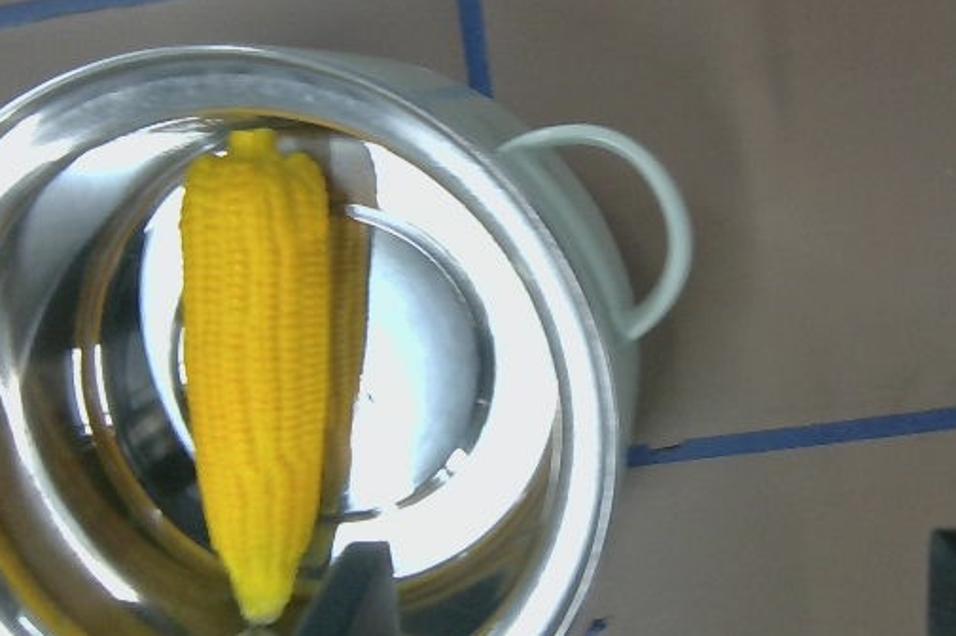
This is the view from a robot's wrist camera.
Question: Is the pot at <442, 156> right of the gripper or left of it?
Answer: Left

Question: Please report the up or down distance, in the wrist camera image, between the gripper's pointing line and the pot at <442, 156>. Use millimeters. A rough figure will do.
Answer: 72 mm up

Question: Robot self-check: advance 200 mm in gripper direction; still short of the pot at <442, 156>? Yes or no?
Answer: No

